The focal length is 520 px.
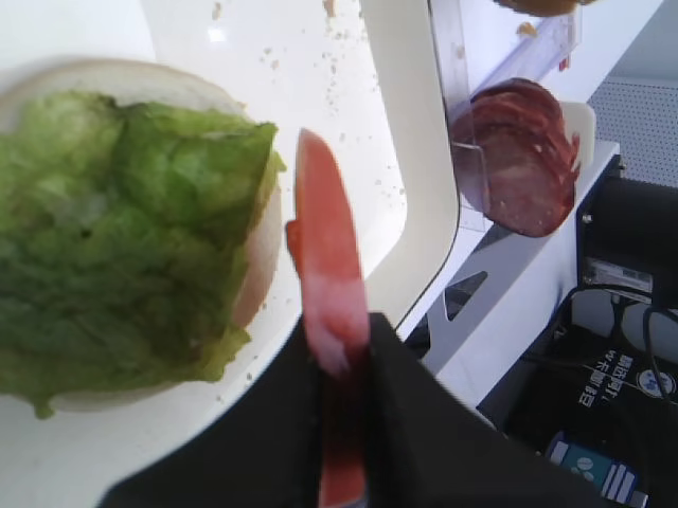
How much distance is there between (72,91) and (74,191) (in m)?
0.021

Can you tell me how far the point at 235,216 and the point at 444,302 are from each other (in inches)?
13.75

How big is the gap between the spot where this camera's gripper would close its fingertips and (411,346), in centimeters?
38.8

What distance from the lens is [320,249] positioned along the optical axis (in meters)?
0.098

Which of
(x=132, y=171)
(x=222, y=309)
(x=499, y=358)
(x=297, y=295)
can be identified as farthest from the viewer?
(x=499, y=358)

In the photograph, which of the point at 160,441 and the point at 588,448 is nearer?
the point at 160,441

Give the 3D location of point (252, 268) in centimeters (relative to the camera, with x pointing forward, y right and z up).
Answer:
(16.3, -2.8, -1.2)

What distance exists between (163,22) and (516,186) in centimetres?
16.4

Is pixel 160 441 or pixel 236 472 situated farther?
pixel 160 441

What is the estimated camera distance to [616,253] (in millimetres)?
404

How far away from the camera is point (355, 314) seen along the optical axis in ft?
0.323

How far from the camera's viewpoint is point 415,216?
25.6 cm

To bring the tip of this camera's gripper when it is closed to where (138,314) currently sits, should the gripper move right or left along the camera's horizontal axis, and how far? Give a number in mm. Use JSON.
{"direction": "left", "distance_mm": 51}

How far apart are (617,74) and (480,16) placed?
1.628 meters

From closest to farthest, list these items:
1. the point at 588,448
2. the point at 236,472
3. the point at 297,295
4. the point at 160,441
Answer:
the point at 236,472 → the point at 160,441 → the point at 297,295 → the point at 588,448

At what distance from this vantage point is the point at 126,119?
0.373 ft

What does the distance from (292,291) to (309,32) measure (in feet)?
0.322

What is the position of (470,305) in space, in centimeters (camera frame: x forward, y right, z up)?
(44.2, 11.1, -6.5)

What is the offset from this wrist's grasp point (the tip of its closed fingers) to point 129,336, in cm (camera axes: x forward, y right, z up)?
(0.8, -5.3, 0.2)

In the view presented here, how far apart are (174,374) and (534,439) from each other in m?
3.078

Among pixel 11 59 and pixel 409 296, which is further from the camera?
pixel 409 296

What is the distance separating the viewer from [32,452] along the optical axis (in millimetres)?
144

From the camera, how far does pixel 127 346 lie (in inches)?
5.06

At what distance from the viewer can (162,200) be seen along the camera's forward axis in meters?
0.117

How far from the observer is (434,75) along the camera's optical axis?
20.3 centimetres

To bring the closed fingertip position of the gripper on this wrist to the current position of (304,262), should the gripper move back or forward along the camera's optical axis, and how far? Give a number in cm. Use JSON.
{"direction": "back", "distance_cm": 2.4}

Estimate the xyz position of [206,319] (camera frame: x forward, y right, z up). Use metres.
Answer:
(0.139, -0.036, -0.024)
